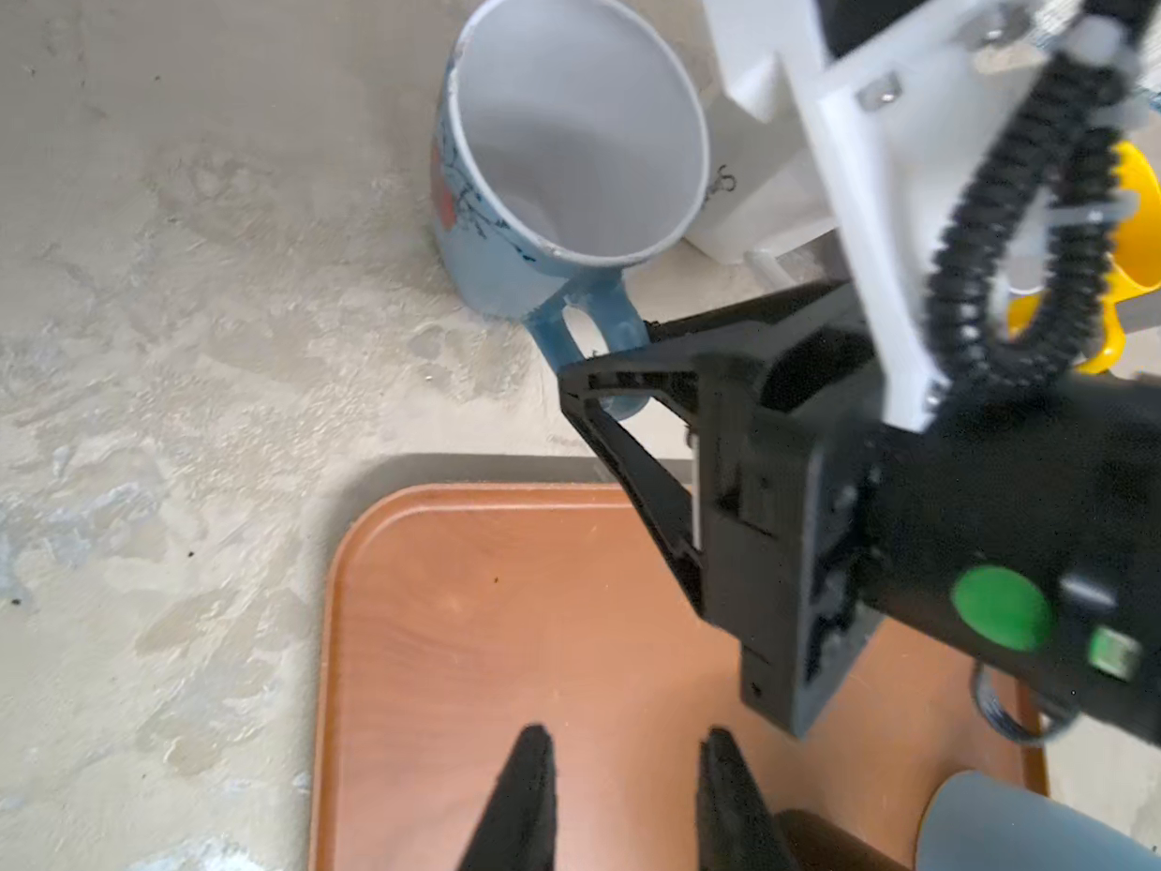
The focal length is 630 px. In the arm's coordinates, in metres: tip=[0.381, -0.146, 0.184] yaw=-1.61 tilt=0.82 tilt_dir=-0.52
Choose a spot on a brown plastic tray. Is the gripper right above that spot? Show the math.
Brown plastic tray: pixel (446, 623)
Where the gripper would land: (445, 652)
Offset right in the image ≈ 0.000 m
Offset up in the image ≈ 0.010 m
Image right, in the arm's axes = (cos(yaw), sin(yaw)) = (cos(-1.61), sin(-1.61)) = (-0.039, -0.999)
Image up, in the arm's axes = (-sin(yaw), cos(yaw)) = (0.999, -0.039)
Move = offset right · image right + offset up · image up = 0.000 · (-0.039, -0.999) + 0.010 · (0.999, -0.039) = (0.010, 0.000) m
Target = tip + move = (0.381, -0.146) + (0.010, 0.000) = (0.391, -0.146) m
Distance to move = √(0.010² + 0.000²) = 0.010 m
Lined up (within 0.02 m)? 0.010 < 0.02, so yes
